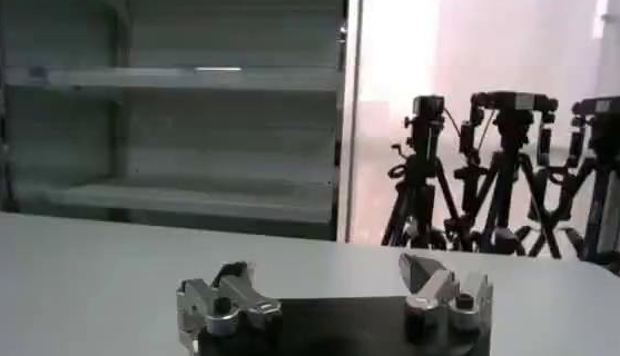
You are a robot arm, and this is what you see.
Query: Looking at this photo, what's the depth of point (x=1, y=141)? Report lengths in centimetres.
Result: 105.8 cm
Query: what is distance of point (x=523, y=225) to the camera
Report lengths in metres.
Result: 1.254 m
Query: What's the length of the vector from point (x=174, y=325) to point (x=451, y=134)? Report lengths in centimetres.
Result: 133.0 cm
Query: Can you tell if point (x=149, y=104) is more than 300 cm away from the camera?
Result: No
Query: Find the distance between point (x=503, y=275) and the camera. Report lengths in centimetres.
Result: 46.5 cm
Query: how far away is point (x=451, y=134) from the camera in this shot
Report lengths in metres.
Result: 1.435 m
